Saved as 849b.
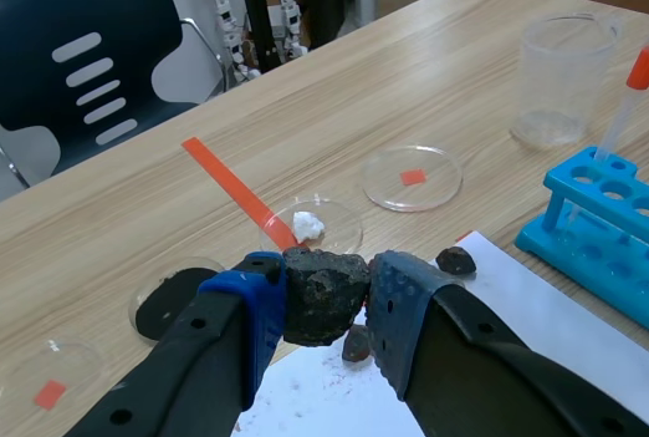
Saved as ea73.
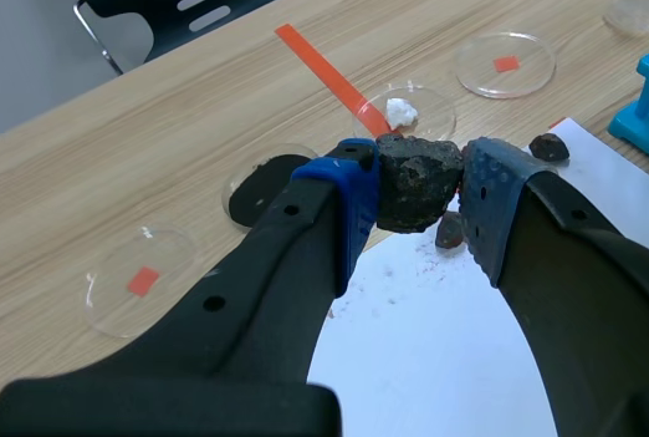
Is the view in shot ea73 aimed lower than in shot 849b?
yes

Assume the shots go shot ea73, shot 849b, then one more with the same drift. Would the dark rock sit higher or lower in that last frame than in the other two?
lower

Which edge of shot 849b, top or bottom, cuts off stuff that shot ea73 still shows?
bottom

